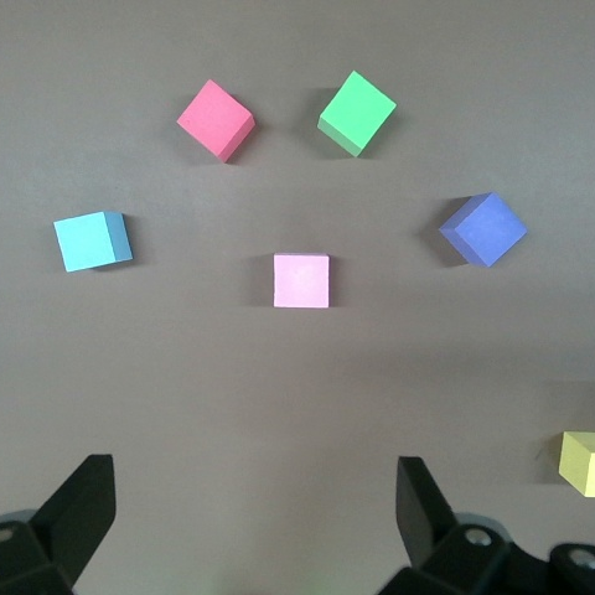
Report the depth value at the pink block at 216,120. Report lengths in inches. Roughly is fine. 21 inches
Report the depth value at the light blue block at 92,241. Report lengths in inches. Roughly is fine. 22 inches
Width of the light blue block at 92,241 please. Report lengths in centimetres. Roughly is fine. 7 centimetres
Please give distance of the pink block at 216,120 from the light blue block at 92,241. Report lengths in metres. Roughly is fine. 0.20 metres
